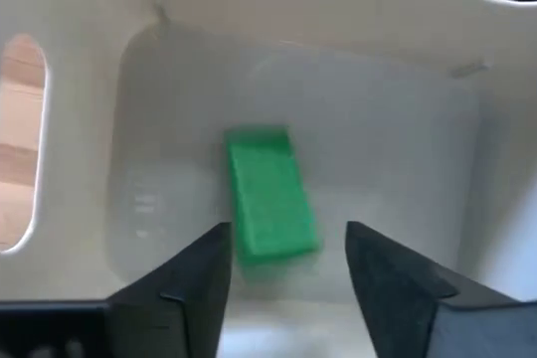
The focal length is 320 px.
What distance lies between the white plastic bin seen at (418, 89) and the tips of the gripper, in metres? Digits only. 0.109
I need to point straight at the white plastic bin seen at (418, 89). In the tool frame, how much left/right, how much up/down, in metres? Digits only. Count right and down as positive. [0.069, -0.042]
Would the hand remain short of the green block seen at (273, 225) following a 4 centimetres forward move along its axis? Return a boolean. false
